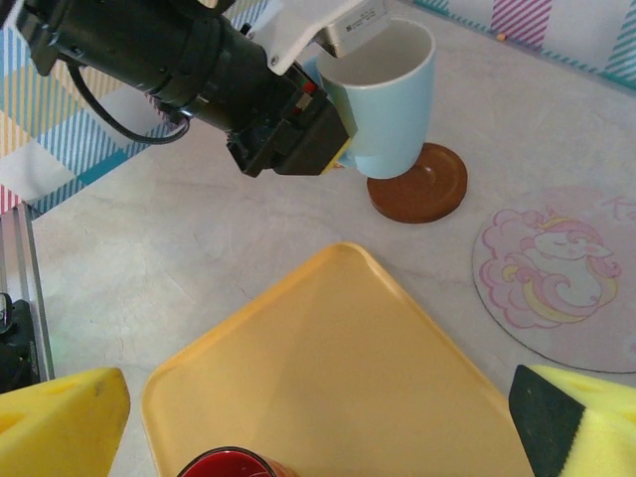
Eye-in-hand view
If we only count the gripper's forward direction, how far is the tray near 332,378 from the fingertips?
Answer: 19.0 cm in the pointing direction.
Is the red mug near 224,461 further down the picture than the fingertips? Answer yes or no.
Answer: Yes.
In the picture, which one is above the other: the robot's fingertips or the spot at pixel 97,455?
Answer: In the picture, the robot's fingertips are above the spot at pixel 97,455.
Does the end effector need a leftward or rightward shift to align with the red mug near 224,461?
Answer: Looks like left.
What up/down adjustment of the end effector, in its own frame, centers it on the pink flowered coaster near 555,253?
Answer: Move the gripper 9.6 cm down.
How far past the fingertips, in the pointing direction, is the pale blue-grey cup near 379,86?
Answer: I'd say 20.0 cm.
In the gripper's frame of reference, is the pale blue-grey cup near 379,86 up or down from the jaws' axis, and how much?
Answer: You'd move 5.0 cm up.
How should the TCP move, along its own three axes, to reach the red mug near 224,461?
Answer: Go 6.4 cm left, 18.4 cm down and 10.5 cm forward.
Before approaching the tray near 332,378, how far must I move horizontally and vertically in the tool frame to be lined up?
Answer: The sideways and vertical offset from the gripper's axis to the tray near 332,378 is 1.4 cm right and 19.2 cm down.
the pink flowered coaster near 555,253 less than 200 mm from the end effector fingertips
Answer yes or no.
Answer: no
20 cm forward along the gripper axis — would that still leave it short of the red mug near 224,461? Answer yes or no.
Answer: no
